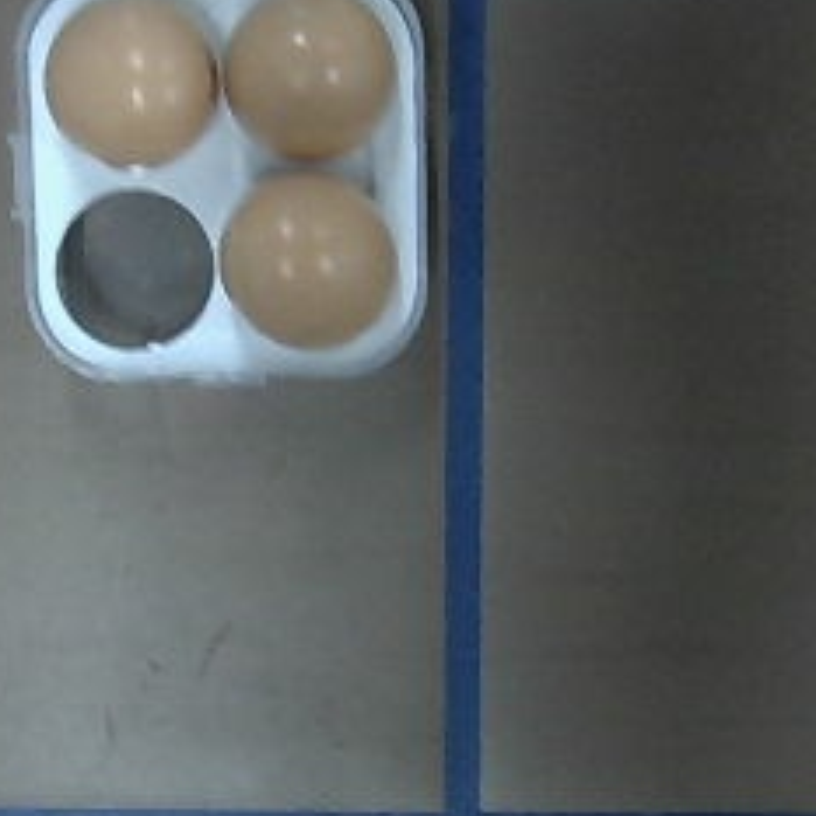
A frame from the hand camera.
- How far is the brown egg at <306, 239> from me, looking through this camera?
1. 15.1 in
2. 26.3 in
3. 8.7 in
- 1
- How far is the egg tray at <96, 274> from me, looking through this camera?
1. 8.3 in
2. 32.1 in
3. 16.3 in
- 3
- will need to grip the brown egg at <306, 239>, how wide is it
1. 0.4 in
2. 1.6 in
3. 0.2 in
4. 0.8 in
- 2
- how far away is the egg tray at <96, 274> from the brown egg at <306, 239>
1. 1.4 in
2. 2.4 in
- 2
